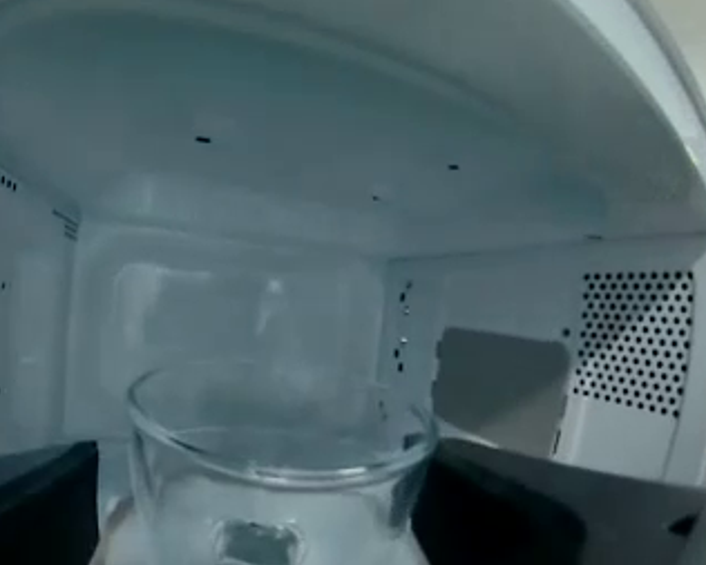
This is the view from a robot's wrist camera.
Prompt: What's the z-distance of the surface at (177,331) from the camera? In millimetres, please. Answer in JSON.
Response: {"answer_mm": 250}

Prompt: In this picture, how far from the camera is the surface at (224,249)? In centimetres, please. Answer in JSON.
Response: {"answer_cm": 26.4}

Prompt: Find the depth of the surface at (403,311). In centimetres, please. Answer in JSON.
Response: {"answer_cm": 32.0}

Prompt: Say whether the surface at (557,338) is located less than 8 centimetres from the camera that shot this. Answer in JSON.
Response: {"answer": false}

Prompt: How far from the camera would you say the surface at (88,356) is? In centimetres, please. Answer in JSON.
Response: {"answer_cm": 21.0}

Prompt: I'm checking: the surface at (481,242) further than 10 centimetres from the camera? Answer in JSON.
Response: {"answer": true}

